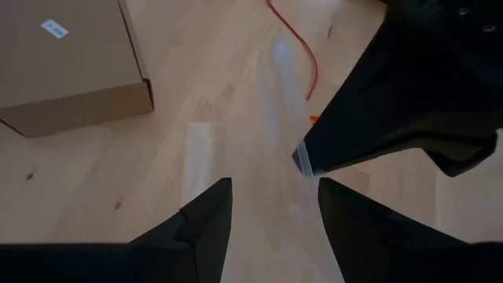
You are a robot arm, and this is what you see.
distance camera to the cardboard box at (74,79) - 18 centimeters.
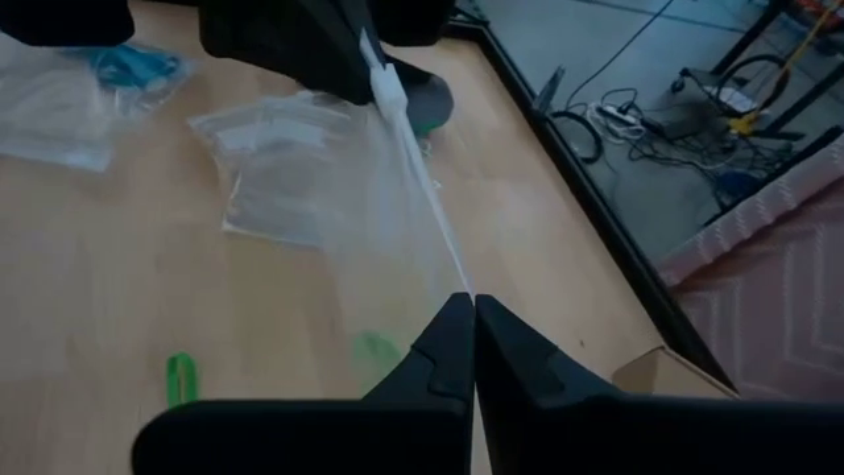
distance camera to the cardboard box at (657,374) - 29 centimeters.
